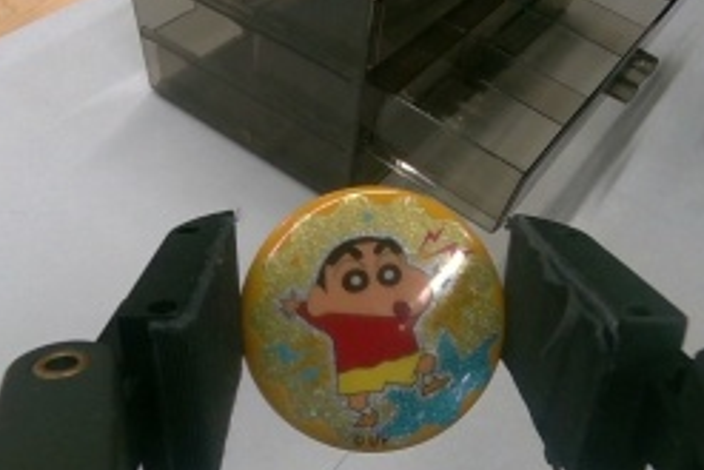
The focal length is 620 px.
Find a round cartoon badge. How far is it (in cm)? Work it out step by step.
Position in the image: (374, 286)
Endpoints: (243, 319), (503, 319)
Span in pixels = 503 - 243 = 260 px
True span ≈ 3.9 cm
Depth = focal length × true span / span in pixels = 620 × 3.9 / 260 = 9.3 cm
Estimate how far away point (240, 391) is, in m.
0.235
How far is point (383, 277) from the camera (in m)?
0.089
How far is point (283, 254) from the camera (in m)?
0.091
